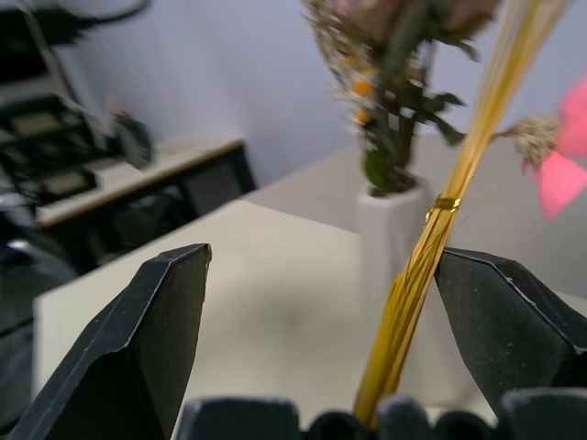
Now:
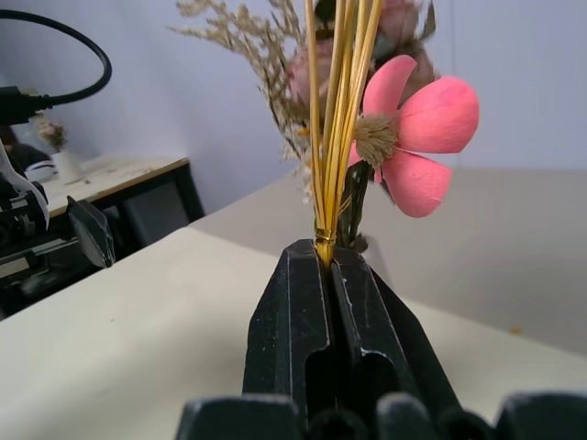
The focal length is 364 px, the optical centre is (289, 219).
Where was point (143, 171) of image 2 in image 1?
[201, 152]
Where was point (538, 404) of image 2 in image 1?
on the gripper
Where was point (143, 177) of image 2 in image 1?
[201, 157]
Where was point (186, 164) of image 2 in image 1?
[240, 147]
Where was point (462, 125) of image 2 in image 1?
moved
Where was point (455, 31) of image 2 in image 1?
out of view
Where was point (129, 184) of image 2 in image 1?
[188, 164]
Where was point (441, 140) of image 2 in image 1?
moved
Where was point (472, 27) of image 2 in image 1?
out of view
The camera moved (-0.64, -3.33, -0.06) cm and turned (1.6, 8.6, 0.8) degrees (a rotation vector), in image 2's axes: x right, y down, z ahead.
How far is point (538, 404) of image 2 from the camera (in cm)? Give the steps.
Same point in image 1: it moves with the camera, so can't triangulate
Depth by eye ≈ 4.6 cm
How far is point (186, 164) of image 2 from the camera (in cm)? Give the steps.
Same point in image 1: (240, 147)
Lens distortion: small
Corrected for the turn = (240, 147) rotated by (-1.6, -8.6, -0.8) degrees = (182, 156)
Parallax in y = 156 - 164 = -8 px, too small to triangulate
Depth by eye ≈ 125.0 cm
